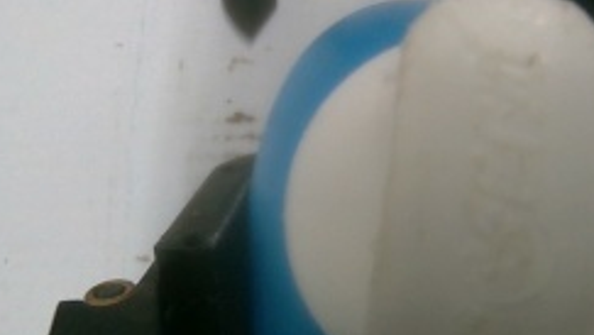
### Depth reading at the white cap @ 504,184? Measure in cm.
5.5

### Where along the depth axis is point 387,235, counting from the camera? Measure in cm.
6.0

### I'm trying to tell which is farther from the camera, point 77,216 or point 360,40.
point 77,216

### What's the distance from my viewpoint to point 113,206? Measure in cm.
31.4

### Tell me the distance from the viewpoint to point 106,84. Measure in cm.
32.4

